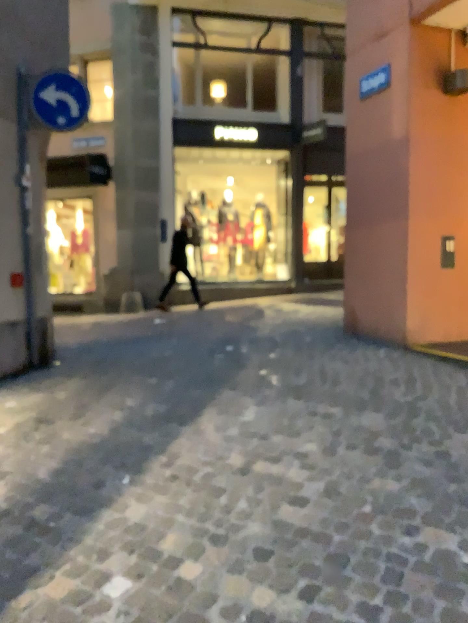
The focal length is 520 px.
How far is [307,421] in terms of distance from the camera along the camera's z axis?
127 inches

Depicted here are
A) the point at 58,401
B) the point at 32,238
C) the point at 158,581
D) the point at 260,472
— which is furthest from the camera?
the point at 32,238

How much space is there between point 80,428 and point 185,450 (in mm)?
832

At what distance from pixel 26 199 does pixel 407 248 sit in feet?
11.4

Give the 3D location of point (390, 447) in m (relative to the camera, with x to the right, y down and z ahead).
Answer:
(0.83, 0.76, 2.78)

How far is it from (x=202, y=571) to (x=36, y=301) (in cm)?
351

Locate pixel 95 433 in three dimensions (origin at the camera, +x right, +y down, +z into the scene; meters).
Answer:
(-0.86, 0.80, 3.25)

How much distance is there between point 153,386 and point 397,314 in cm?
233

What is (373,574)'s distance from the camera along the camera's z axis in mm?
1829

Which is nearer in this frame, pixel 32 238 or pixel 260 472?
pixel 260 472

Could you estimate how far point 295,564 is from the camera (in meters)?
1.91

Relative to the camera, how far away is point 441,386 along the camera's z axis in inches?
144

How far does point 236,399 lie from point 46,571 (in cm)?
189

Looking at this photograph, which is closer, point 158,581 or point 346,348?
point 158,581

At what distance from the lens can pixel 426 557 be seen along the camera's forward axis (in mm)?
1895

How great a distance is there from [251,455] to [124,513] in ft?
2.52

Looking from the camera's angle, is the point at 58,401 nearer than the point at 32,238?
Yes

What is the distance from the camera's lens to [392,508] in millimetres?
2207

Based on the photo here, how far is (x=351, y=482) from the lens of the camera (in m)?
2.45

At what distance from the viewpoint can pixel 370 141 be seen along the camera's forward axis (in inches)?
196

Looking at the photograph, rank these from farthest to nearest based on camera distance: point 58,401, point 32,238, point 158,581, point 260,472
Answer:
1. point 32,238
2. point 58,401
3. point 260,472
4. point 158,581

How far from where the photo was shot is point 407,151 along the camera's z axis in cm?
466

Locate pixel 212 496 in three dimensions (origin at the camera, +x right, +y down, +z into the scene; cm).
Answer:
(-10, 88, 241)
